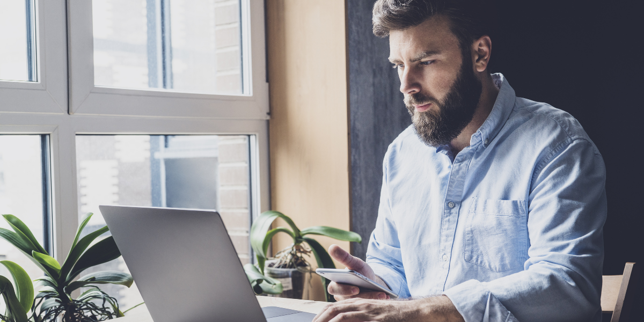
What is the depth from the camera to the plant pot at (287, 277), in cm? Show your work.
Opposite edges: (264, 274), (310, 274)
Actual span across the line of sight ≈ 18.0 cm
Apparent span = 310 - 264 = 46 px
Focal length ≈ 520 px
Distance = focal length * actual span / apparent span = 520 * 18.0 / 46 = 203.5 cm
